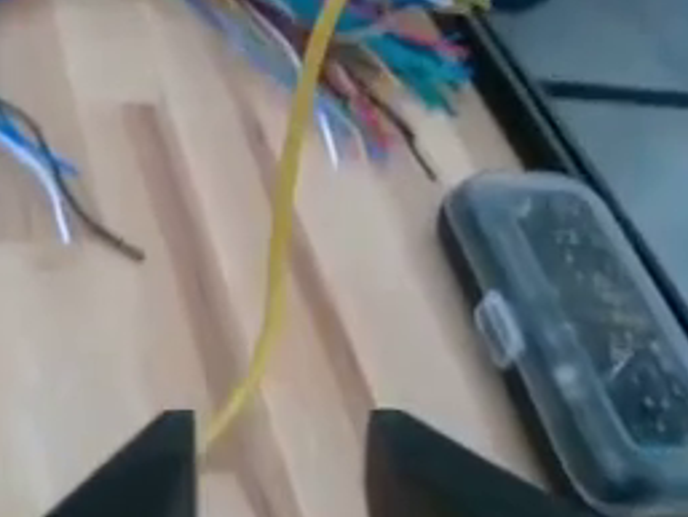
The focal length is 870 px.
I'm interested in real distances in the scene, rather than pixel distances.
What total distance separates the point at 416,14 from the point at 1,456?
1.093 ft

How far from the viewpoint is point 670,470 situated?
0.320 meters

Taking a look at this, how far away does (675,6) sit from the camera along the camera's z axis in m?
2.763

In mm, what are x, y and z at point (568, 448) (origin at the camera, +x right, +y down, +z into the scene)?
(79, 69, 326)

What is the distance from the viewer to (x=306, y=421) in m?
0.310

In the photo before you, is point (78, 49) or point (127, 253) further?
point (78, 49)

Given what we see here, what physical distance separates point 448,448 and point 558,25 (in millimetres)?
2464

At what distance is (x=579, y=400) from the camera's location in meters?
0.332

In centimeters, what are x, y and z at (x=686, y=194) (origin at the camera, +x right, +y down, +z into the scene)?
(76.5, -14.2, 212.9)

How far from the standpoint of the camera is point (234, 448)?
0.953 ft

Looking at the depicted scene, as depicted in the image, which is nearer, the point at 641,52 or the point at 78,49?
the point at 78,49

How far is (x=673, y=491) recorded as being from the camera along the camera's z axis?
31.9 centimetres

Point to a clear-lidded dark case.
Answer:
(595, 338)

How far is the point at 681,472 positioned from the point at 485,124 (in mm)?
214

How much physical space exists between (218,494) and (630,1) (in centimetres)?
265.9

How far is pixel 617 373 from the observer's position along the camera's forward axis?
1.117ft

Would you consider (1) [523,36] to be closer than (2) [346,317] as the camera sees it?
No

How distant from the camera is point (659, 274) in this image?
1.330ft
